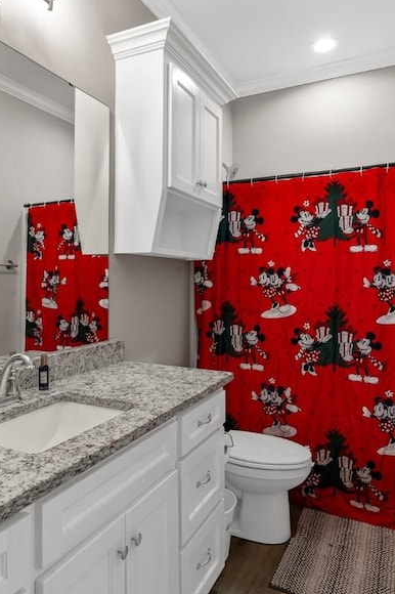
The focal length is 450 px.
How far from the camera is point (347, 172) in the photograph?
2.52 m

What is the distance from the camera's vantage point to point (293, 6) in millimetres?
2372

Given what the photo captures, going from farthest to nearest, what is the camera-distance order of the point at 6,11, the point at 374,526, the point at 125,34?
the point at 374,526
the point at 125,34
the point at 6,11

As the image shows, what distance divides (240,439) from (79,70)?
194 centimetres

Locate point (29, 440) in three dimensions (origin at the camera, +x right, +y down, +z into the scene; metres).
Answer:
(-0.50, 0.42, 1.31)

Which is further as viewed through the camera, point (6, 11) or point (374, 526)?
point (374, 526)

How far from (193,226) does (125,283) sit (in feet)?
1.92

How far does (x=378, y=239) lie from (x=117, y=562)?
79.8 inches

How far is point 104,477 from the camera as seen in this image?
1059 millimetres

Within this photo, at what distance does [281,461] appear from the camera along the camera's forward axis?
7.12 feet

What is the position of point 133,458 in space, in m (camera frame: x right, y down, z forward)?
(-0.17, 0.42, 1.18)

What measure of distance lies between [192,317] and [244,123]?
1.48 m

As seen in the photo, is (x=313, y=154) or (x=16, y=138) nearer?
(x=16, y=138)

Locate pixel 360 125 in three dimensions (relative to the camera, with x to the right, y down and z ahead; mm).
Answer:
(1033, -1101, 2976)

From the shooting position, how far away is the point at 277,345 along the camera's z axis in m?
2.67

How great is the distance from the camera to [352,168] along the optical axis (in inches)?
100

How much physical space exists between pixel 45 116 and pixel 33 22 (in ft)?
1.06

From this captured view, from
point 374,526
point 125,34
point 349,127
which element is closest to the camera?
point 125,34

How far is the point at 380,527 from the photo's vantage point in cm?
247

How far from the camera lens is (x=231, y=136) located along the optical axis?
3.30 metres

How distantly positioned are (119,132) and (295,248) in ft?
3.94

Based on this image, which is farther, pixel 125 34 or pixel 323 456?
pixel 323 456

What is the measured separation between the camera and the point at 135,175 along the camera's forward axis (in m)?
1.94
